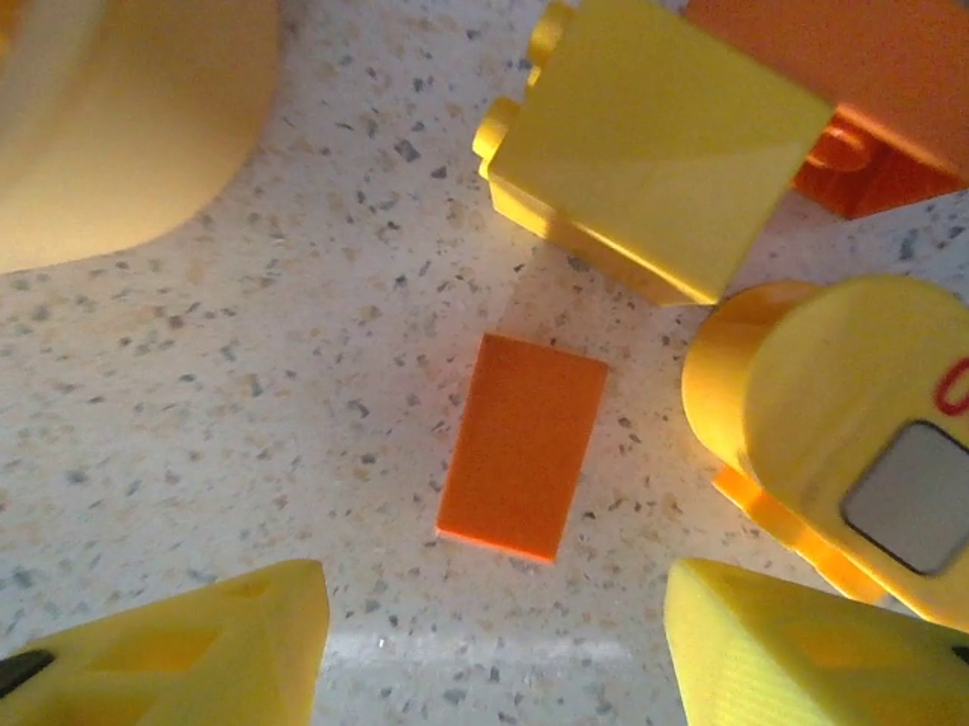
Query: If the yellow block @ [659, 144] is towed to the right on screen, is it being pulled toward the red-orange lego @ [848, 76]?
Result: yes
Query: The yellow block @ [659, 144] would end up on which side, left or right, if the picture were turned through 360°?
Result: right
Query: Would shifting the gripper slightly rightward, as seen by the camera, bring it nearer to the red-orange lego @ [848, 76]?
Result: yes
